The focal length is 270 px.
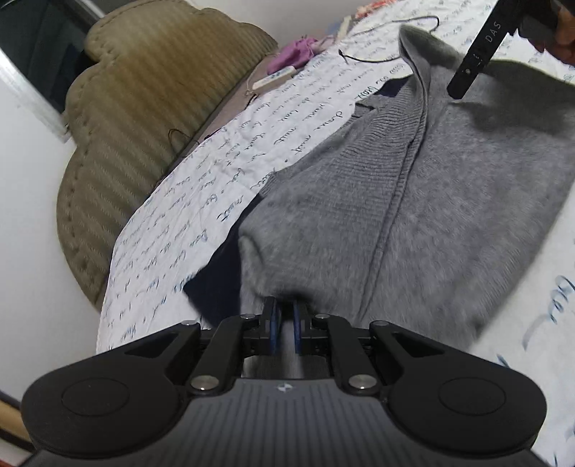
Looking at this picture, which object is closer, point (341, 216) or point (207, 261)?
point (341, 216)

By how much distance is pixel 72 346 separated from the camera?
22.49 inches

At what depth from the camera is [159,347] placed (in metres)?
0.075

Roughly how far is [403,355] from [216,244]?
0.898 feet

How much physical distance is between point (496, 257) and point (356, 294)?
0.295 ft

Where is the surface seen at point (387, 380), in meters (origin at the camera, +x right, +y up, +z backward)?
(0.031, -0.043, -0.070)

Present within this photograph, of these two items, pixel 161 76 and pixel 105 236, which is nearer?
pixel 105 236

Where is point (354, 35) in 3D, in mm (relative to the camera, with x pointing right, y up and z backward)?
(200, 583, -591)

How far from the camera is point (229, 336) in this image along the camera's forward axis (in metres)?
0.083

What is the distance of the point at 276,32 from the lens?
5.700ft

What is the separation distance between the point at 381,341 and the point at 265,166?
31.7 cm

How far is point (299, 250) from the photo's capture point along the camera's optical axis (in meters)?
0.182

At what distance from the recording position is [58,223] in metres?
0.593

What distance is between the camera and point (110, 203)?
72.9 centimetres

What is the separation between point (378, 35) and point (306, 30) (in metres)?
1.657

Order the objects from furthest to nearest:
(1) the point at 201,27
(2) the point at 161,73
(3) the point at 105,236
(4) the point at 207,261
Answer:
(1) the point at 201,27, (2) the point at 161,73, (3) the point at 105,236, (4) the point at 207,261

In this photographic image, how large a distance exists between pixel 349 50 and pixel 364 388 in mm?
689

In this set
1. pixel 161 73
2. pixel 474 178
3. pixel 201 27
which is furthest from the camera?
pixel 201 27

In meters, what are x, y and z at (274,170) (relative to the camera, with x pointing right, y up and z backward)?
(-0.012, 0.088, -0.342)

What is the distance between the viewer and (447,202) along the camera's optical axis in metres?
0.163

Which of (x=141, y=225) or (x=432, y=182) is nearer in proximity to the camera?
(x=432, y=182)

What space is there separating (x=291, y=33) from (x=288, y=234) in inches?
89.14

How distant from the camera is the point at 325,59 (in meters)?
0.563
